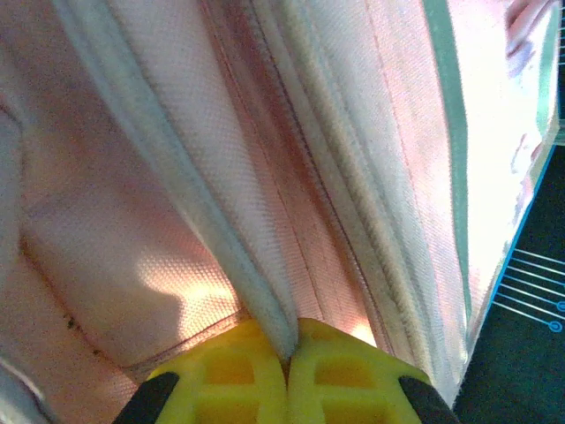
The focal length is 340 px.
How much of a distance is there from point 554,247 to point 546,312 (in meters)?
0.120

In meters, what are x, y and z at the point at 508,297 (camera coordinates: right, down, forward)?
(0.421, 0.160, 0.634)

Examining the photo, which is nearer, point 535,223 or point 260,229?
point 260,229

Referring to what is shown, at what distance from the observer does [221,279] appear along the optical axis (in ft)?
0.255

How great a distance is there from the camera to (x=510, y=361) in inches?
23.38

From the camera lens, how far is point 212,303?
79 millimetres

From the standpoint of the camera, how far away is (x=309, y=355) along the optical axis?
0.070 meters

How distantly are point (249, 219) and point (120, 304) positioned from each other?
0.035 meters

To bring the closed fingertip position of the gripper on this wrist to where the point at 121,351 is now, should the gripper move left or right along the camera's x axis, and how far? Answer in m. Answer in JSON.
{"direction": "left", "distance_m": 0.039}

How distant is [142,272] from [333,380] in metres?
0.047

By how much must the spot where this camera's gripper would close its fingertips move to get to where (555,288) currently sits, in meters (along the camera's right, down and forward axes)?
(0.479, 0.101, 0.504)

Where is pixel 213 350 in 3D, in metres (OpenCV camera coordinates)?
(-0.014, 0.029, 0.070)

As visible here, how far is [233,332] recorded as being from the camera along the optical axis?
7.7 centimetres

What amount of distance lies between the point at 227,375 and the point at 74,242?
41 mm

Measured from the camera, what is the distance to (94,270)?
7.1cm

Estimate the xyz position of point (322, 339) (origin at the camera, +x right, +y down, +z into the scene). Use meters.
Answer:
(0.009, 0.028, 0.076)

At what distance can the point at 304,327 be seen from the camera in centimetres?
8.3

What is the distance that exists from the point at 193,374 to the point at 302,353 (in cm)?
2.2

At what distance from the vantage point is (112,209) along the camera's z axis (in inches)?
2.84

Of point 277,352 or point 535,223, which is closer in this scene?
point 277,352

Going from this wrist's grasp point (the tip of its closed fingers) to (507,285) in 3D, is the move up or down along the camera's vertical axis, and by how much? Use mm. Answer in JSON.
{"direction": "down", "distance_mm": 106}

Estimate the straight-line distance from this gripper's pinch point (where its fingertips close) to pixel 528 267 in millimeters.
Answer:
710

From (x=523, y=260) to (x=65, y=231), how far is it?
0.766 meters

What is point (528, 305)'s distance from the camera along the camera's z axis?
610 mm

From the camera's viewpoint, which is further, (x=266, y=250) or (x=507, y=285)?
(x=507, y=285)
